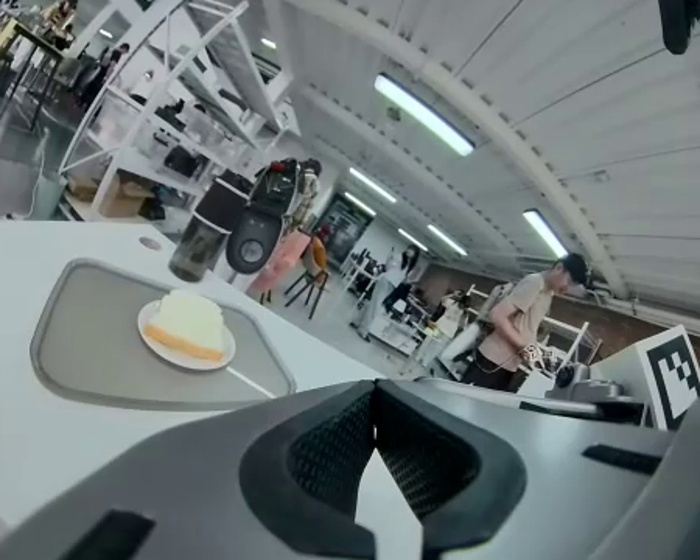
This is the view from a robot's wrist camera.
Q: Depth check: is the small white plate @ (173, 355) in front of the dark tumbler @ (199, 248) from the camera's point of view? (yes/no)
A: yes
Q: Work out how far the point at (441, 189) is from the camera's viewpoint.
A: 11.8 feet from the camera.
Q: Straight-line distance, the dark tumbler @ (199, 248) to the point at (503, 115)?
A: That's roughly 8.4 feet.
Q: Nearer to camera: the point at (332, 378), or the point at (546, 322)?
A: Closer: the point at (332, 378)
